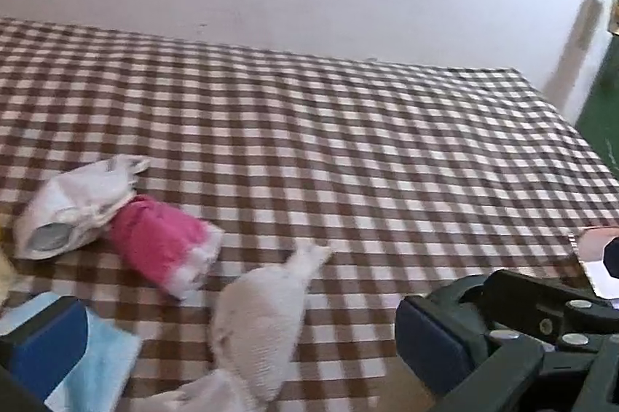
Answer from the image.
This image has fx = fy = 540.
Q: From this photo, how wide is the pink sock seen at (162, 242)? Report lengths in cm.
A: 7.6 centimeters
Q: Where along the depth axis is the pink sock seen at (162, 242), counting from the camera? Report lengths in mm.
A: 363 millimeters
